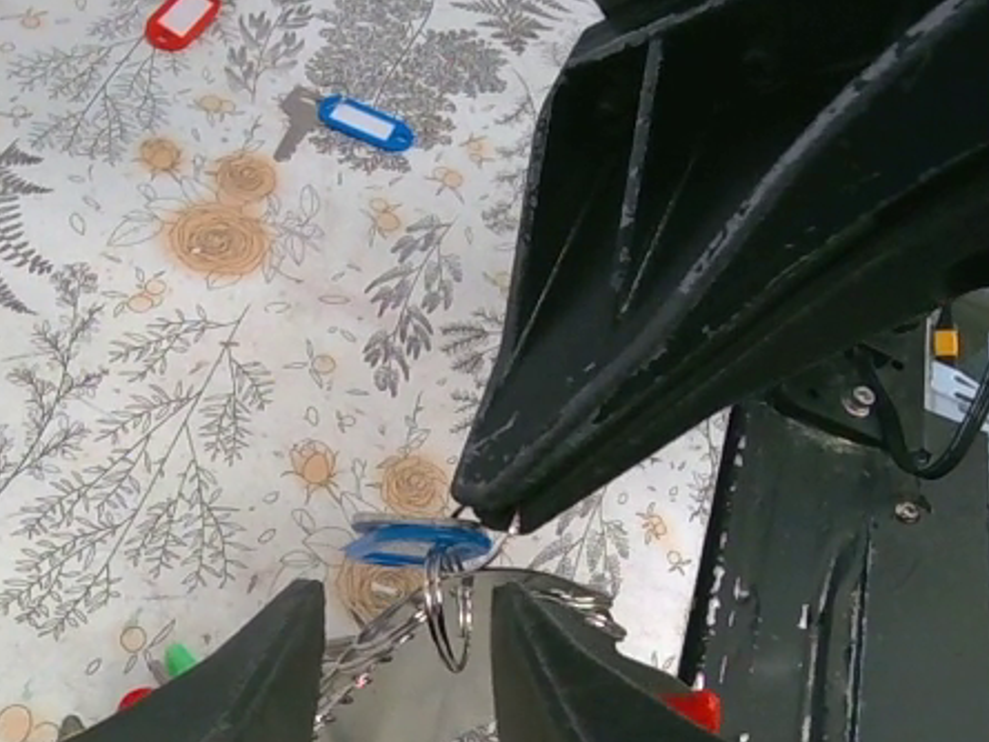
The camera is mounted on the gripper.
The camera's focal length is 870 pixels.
is the gripper right of the blue-tagged key at (361, 121)
(Y/N) Answer: Y
Compute the distance along the gripper's forward axis from the finger tips to the blue-tagged key at (361, 121). Use inches. Round it. Tell me briefly. Answer: Looks like 13 inches.
